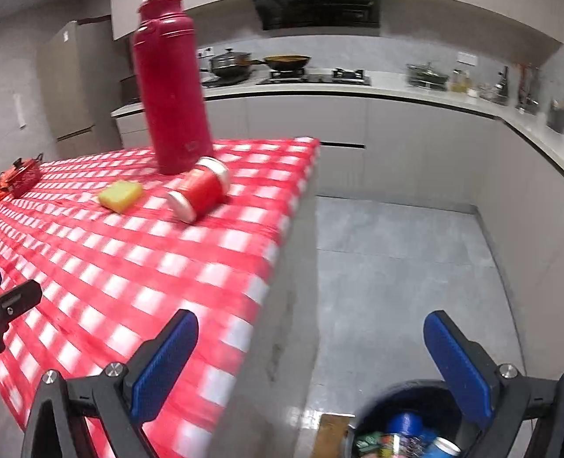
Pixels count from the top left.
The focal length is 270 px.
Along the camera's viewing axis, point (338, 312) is 1.192 meters out.
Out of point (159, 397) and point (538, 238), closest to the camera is point (159, 397).
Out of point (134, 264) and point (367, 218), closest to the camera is point (134, 264).
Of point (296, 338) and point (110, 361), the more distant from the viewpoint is point (296, 338).
